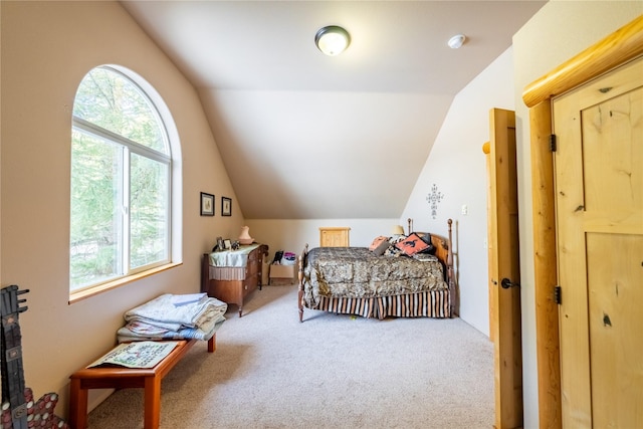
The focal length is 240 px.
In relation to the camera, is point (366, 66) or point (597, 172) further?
point (366, 66)

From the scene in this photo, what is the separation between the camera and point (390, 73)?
250 cm

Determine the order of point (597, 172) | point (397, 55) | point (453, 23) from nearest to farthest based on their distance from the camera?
point (597, 172)
point (453, 23)
point (397, 55)

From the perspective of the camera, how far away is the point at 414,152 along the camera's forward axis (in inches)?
146

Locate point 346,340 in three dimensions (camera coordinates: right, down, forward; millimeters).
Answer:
(252, 1287, 2432)

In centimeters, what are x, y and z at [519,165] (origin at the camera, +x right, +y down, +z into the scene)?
(105, -26, 126)

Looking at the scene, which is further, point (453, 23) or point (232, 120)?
point (232, 120)

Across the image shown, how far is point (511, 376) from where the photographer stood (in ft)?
4.38

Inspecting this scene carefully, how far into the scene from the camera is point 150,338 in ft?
5.64

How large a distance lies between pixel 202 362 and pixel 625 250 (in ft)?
8.76

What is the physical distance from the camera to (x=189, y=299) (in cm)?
201

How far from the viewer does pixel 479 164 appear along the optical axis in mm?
2523

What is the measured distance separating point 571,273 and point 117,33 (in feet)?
10.2

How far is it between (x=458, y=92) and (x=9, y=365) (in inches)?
165

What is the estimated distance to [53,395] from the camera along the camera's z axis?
1.24m

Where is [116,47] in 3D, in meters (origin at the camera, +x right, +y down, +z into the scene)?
(-1.51, -1.23, 1.75)

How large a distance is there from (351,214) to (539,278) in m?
3.88

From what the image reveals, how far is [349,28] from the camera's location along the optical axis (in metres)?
1.86

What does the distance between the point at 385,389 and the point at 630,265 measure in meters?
1.53

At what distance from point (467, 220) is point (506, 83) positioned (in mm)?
1389

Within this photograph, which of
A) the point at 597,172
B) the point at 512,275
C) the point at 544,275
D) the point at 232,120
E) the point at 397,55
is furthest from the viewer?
the point at 232,120

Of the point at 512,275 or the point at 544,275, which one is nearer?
the point at 544,275

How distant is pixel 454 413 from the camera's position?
1517 millimetres
